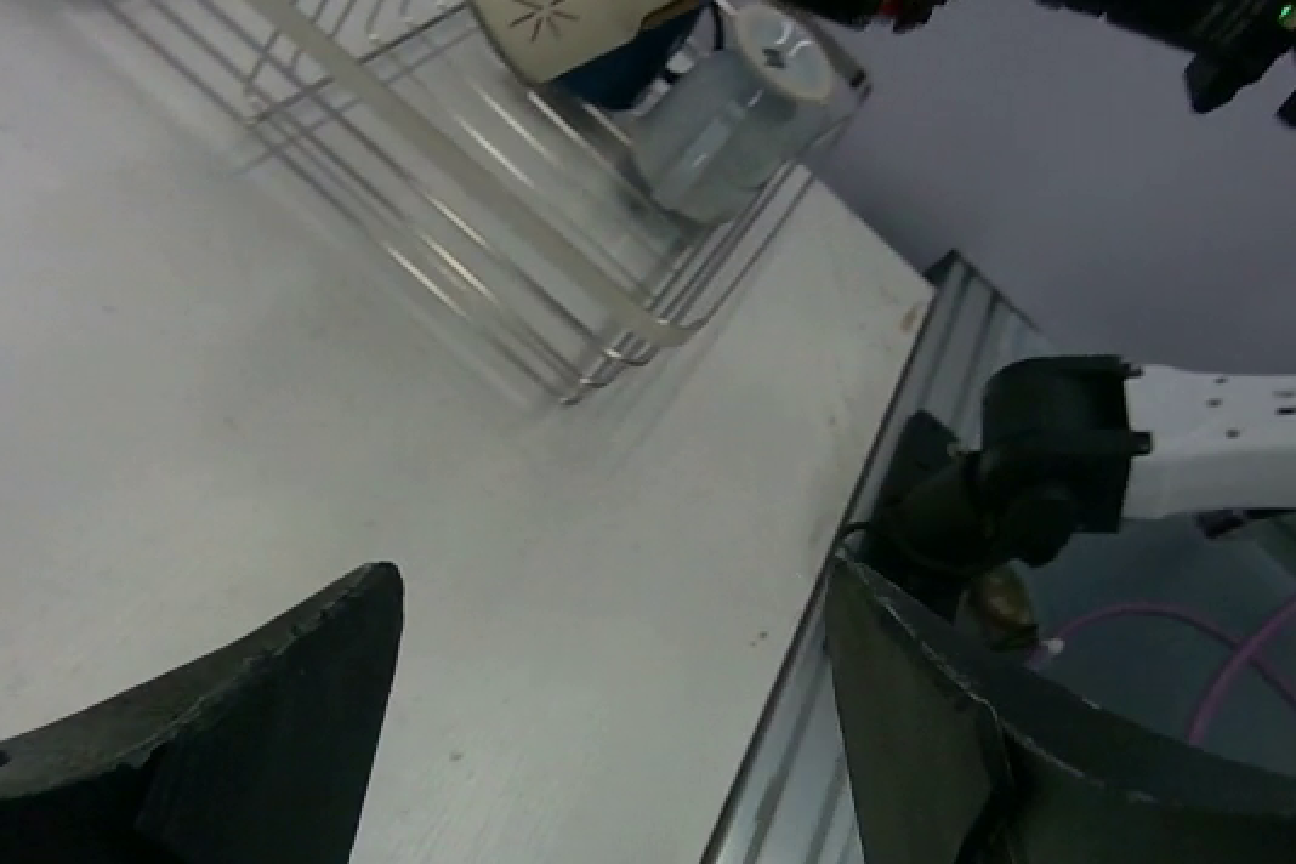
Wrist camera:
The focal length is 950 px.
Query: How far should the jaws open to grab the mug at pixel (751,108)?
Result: 0.07 m
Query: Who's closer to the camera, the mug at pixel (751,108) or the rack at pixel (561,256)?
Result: The rack
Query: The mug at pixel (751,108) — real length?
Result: 0.12 m
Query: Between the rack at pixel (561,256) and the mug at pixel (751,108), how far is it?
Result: 0.19 m
